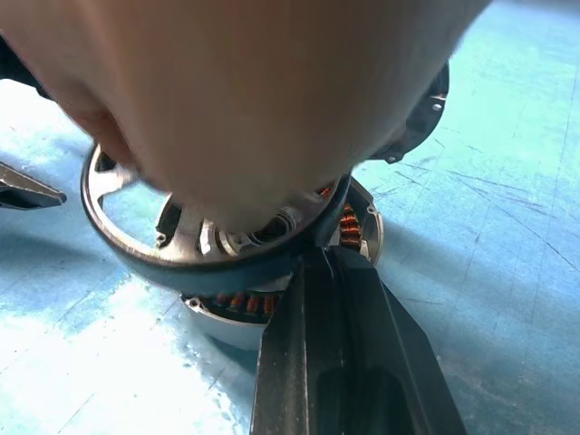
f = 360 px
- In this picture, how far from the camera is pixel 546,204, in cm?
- 21.3 centimeters
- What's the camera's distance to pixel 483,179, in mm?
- 225 millimeters
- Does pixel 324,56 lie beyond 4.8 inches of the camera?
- no
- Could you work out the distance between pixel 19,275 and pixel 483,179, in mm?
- 266 millimeters
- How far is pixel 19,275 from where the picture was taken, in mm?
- 170 millimeters
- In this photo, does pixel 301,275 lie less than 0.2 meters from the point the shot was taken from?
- yes
